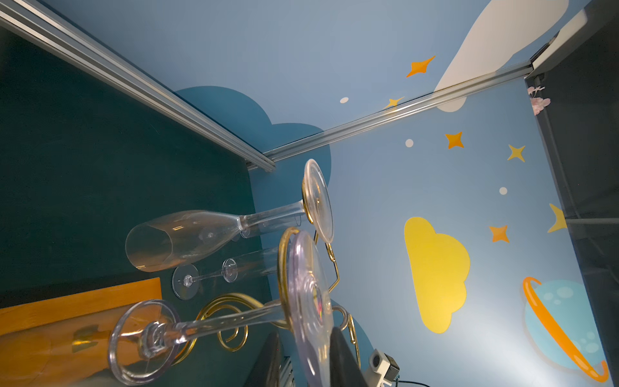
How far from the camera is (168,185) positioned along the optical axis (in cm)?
45.2

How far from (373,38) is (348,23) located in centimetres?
6.5

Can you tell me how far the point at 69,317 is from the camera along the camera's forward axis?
259 millimetres

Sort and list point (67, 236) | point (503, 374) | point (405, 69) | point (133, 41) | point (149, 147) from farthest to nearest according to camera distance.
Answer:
point (503, 374)
point (405, 69)
point (149, 147)
point (133, 41)
point (67, 236)

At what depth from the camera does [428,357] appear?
0.699 meters

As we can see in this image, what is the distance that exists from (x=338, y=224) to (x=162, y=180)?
528mm

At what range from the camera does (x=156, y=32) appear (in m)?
0.309

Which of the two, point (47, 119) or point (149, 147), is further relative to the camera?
point (149, 147)

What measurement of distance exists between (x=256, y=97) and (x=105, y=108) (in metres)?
0.267

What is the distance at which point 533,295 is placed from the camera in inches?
24.74

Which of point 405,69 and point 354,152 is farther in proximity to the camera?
point 354,152

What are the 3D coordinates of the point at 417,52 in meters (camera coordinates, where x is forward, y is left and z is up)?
(0.447, -0.231, 0.304)

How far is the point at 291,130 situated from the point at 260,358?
0.661m

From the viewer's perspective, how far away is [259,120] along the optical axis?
0.583 metres

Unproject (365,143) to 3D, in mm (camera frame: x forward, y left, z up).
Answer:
(728, -203, 209)

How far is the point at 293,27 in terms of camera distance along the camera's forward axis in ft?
1.110

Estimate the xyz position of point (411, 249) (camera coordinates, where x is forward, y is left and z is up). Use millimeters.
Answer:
(704, -345, -117)

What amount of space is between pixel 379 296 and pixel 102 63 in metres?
0.825

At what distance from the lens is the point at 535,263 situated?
626 millimetres

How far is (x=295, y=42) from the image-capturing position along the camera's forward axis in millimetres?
366

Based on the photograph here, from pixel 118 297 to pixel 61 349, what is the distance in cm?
7.8

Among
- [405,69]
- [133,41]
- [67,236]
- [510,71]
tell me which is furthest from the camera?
[510,71]

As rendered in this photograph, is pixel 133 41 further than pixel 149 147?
No
